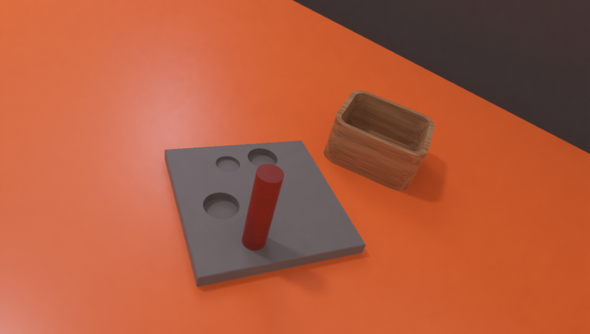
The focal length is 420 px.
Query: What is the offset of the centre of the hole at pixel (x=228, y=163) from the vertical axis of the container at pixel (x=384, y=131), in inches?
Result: roughly 5.2 inches
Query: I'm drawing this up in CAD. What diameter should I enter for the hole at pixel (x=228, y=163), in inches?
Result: roughly 0.7 inches
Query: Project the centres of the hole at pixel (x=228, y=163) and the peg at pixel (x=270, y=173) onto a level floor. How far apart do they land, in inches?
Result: roughly 2.8 inches
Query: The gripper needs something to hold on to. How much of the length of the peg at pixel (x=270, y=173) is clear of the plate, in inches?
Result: roughly 2.2 inches
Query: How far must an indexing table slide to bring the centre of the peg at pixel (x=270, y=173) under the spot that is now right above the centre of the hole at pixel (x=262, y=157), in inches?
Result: roughly 3.2 inches
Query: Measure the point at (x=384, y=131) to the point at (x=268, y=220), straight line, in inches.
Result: roughly 7.5 inches
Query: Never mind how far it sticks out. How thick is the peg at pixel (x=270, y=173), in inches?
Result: roughly 0.6 inches
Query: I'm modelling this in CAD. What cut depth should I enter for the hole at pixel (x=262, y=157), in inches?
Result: roughly 0.2 inches
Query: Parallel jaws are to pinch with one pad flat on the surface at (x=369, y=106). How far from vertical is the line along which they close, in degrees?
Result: roughly 90°
